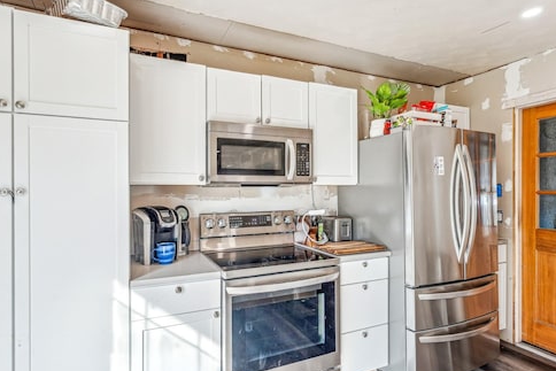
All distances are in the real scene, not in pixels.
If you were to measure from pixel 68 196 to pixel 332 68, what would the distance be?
7.88 ft

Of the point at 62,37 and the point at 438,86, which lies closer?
the point at 62,37

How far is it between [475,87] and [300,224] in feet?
7.20

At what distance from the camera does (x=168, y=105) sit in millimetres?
2063

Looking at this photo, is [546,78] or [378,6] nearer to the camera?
[378,6]

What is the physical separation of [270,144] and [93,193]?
3.79ft

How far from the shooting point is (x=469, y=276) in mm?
2457

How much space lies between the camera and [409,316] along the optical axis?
7.47ft

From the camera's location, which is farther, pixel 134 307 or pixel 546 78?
pixel 546 78

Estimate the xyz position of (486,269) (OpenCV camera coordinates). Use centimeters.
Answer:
(156, 64, 257)

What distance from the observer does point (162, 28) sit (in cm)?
234

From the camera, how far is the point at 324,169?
2.59 meters

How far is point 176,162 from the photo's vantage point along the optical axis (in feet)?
6.83

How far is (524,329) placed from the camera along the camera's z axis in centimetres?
296

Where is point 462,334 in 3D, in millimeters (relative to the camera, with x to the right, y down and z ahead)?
(1295, 1059, 2368)

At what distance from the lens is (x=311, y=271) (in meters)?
2.06

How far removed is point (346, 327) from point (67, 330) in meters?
1.67

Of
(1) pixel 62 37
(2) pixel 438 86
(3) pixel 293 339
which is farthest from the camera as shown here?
(2) pixel 438 86

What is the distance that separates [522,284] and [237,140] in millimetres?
2765

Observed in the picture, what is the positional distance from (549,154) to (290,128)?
7.21ft

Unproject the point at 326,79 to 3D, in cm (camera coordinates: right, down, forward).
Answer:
(42, -92, 307)

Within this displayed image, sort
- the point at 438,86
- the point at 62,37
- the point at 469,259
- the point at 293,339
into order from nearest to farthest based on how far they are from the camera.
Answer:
the point at 62,37
the point at 293,339
the point at 469,259
the point at 438,86

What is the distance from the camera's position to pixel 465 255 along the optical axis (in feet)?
8.02
